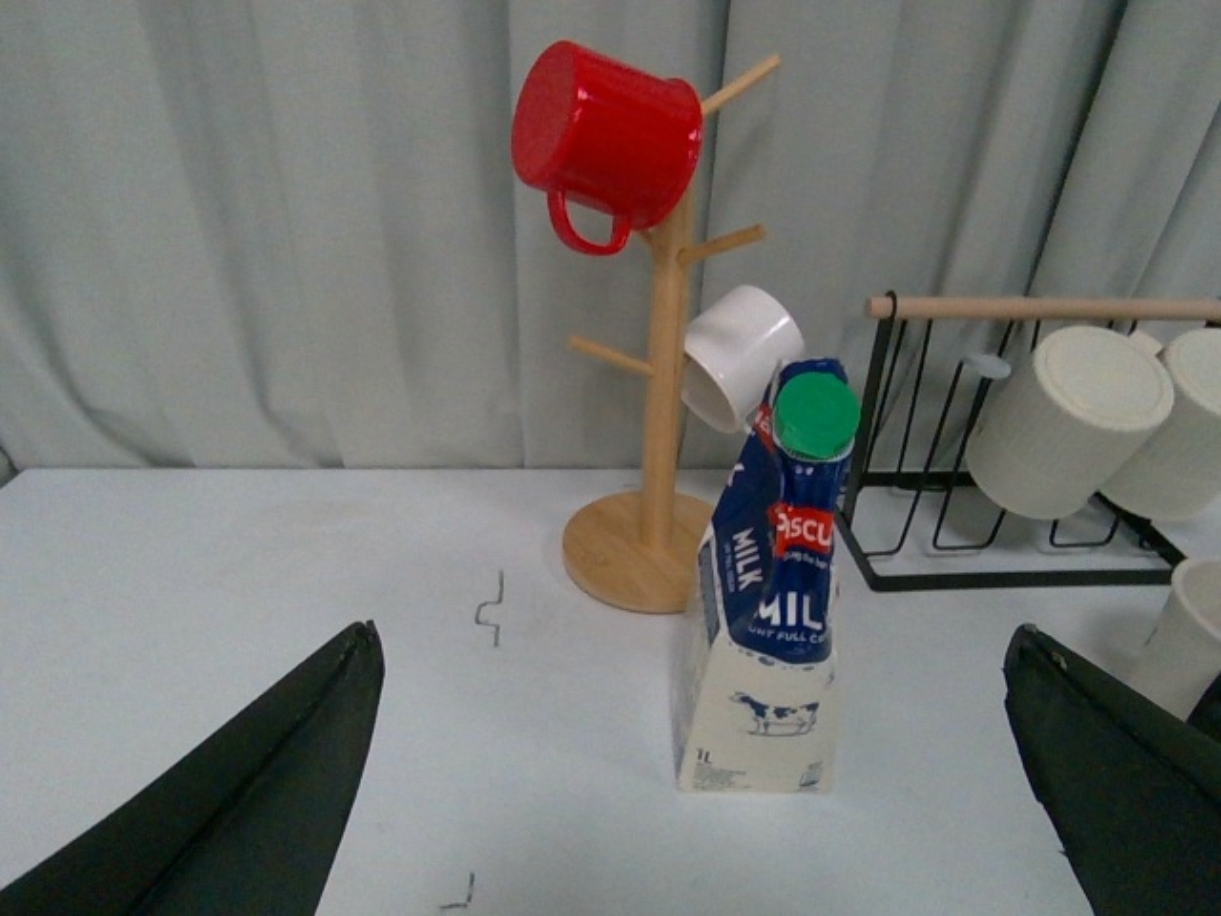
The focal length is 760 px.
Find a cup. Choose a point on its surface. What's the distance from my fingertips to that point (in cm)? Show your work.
Where the fingertips would meet: pixel (677, 631), depth ≈ 10.2 cm
Cup: pixel (607, 134), depth ≈ 33.2 cm
Ahead = object depth - fingertip depth = 33.2 - 10.2 = 23.0 cm
Right of the fingertips ≈ -1.0 cm
Down from the fingertips ≈ -16.8 cm
Distance = √(ahead² + right² + down²) = √(23.0² + (-1.0)² + (-16.8)²) = 28.5 cm
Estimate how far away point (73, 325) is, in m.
0.523
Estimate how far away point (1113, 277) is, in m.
0.529
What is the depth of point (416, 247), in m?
0.489
